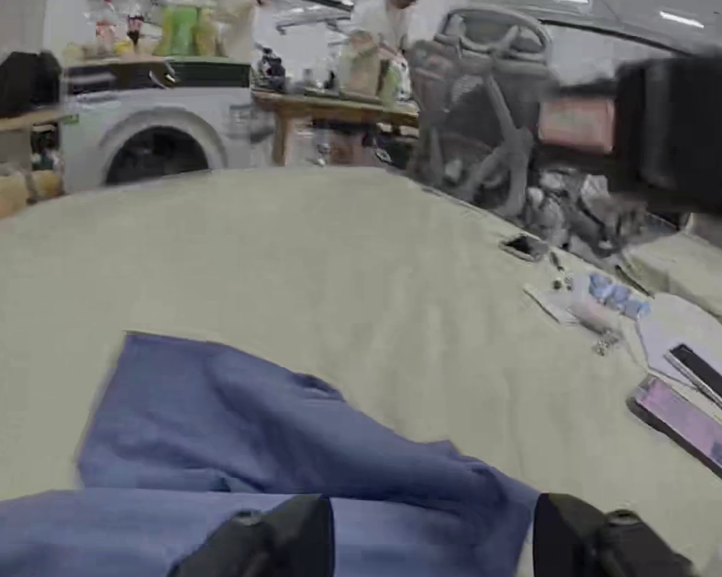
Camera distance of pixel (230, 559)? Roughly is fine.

0.06 m or so.

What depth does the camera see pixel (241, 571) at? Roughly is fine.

The camera is 0.06 m from pixel (241, 571).

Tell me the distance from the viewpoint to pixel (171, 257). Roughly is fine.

Estimated at 0.49 m.

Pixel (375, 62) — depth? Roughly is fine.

I'd estimate 1.31 m.

